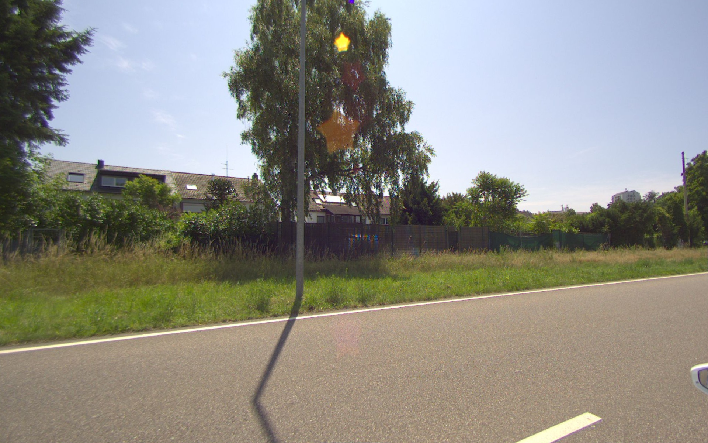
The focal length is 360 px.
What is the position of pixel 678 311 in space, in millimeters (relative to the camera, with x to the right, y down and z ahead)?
(6034, 1577, 6812)

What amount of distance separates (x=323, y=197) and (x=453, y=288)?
16.1 meters

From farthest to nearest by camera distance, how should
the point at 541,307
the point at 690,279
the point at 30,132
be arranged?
the point at 30,132, the point at 690,279, the point at 541,307

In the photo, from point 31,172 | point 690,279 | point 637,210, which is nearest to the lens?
point 690,279

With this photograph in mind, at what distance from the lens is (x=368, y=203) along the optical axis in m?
22.2

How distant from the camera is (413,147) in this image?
1885cm

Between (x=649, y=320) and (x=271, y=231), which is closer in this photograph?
(x=649, y=320)

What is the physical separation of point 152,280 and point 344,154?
1431 centimetres

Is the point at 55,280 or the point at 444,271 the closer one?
the point at 55,280

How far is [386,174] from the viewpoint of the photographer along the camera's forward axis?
61.6 ft

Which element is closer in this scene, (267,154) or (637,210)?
(267,154)

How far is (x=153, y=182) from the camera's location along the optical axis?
1471 inches

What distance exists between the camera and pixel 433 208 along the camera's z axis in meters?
25.4

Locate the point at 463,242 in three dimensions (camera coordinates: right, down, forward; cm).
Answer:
(713, 119, 2429)

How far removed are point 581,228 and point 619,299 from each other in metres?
30.5

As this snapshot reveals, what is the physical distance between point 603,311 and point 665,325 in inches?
38.0

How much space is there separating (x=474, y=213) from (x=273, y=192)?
49.8 feet

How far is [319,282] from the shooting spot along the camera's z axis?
29.5 ft

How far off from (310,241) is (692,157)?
6493 centimetres

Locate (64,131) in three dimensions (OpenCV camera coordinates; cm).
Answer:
(-1370, -417, 1701)

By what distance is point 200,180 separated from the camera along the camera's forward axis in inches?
1911

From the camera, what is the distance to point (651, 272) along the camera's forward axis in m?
13.3

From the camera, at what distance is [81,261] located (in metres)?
8.22
